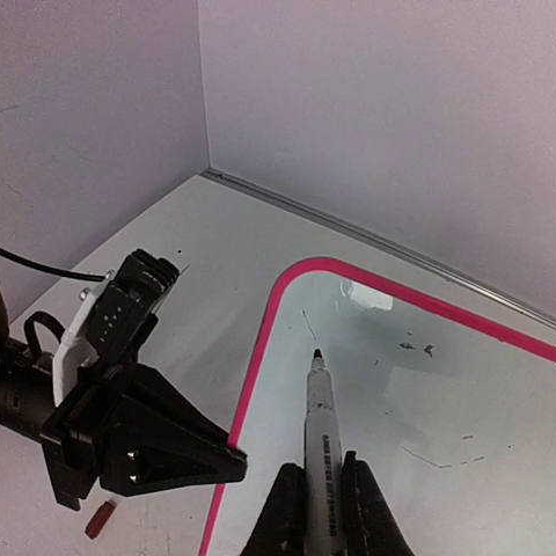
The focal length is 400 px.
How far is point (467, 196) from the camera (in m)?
0.513
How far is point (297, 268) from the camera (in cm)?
19.0
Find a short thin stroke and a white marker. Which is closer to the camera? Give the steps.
Short thin stroke: at (309, 327), depth ≈ 19.2 cm
White marker: at (321, 434), depth ≈ 10.3 cm
Compare the depths: 10.3 < 19.2
Closer: white marker
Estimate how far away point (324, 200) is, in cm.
66.3
